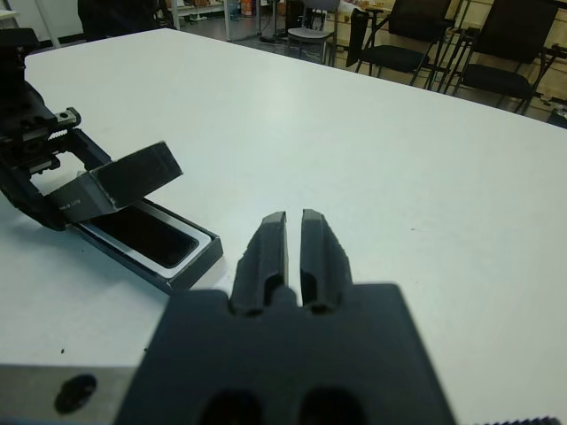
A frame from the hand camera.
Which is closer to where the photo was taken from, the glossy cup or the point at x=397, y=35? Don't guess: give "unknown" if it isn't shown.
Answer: unknown
What distance is the point at x=420, y=293 from the camera at?
Answer: 8.0 inches
Tell me how far it is between the point at x=47, y=243 and the box at x=202, y=257. Don't guess: give "unknown" if it isn't shown.
Answer: 5.4 inches
